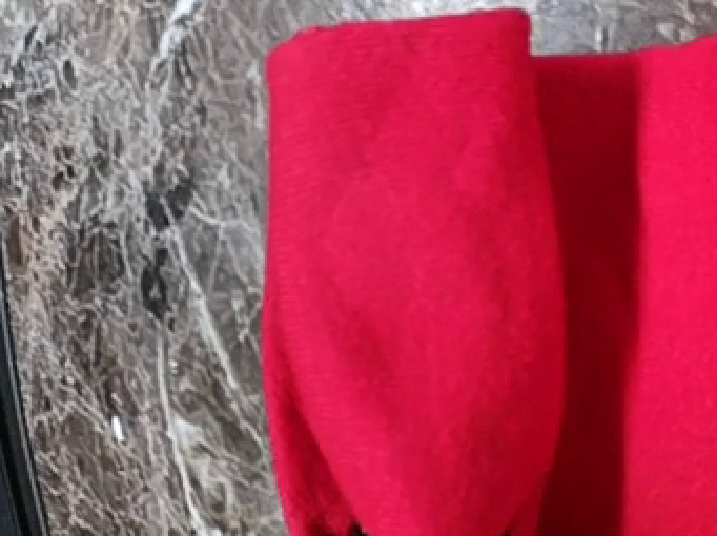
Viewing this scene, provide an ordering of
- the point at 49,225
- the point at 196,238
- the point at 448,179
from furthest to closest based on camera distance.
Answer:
the point at 49,225
the point at 196,238
the point at 448,179

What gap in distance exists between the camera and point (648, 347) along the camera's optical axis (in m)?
0.071

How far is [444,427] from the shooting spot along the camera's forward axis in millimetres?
69

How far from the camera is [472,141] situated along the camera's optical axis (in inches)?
2.71

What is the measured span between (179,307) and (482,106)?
76mm

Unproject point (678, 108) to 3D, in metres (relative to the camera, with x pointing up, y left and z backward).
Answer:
(0.017, -0.033, -0.068)

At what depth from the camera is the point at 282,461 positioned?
8.6 cm

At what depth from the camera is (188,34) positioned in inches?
4.76

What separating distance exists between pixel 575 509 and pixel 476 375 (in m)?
0.024

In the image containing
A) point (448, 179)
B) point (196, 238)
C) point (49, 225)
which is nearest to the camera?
point (448, 179)

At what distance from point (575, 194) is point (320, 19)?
5.0 cm

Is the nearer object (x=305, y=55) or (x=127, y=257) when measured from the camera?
(x=305, y=55)

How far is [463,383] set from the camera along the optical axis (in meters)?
0.069

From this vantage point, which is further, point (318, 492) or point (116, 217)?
point (116, 217)

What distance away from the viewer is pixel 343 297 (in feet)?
0.236

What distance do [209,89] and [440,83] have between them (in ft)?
0.198

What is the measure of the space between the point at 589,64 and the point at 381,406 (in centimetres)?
4.4

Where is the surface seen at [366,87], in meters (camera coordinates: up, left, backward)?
(0.018, -0.001, -0.071)

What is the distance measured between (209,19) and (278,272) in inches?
2.43

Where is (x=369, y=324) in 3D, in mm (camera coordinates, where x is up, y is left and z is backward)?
(-6, -1, -71)

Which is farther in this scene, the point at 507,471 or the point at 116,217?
the point at 116,217

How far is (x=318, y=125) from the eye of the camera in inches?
2.86

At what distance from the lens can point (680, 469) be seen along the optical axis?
68mm
